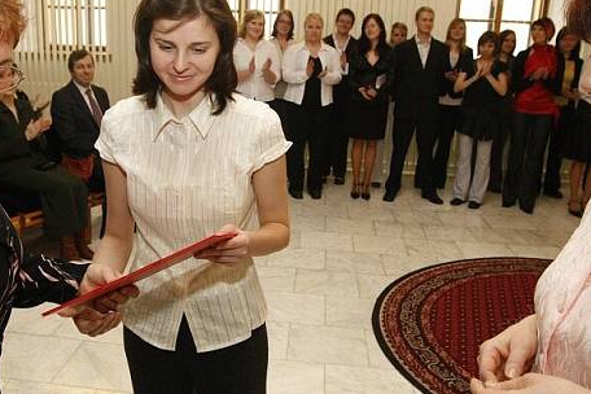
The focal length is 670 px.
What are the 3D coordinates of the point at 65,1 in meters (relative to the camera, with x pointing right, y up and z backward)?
(-3.09, 2.62, -8.81)

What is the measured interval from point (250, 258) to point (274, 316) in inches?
104

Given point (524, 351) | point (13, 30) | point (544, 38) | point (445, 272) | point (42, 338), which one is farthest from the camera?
point (544, 38)

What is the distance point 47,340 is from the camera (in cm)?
401

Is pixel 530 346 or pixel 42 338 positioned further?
pixel 42 338

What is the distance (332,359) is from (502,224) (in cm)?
371

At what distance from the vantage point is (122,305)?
5.86 ft

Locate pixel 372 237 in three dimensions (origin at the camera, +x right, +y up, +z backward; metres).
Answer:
(0.73, -0.39, -6.36)

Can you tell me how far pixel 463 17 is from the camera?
8709 millimetres

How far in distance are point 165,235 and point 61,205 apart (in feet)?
11.7

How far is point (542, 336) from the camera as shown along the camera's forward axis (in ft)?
4.28

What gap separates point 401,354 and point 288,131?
4.07 meters

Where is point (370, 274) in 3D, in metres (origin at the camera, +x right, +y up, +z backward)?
(0.60, -0.62, -5.41)

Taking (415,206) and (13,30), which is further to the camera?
(415,206)

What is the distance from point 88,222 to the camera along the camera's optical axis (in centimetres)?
562

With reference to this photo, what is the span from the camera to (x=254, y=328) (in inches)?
74.2

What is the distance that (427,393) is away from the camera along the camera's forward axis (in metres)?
3.63

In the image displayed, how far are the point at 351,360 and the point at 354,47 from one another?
4.52 metres

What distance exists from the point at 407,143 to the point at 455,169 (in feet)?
4.10

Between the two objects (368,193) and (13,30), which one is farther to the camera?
(368,193)

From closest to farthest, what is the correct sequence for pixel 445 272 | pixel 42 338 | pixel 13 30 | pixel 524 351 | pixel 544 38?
pixel 13 30, pixel 524 351, pixel 42 338, pixel 445 272, pixel 544 38

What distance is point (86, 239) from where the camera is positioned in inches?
222

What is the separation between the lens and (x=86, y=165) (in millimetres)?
5864
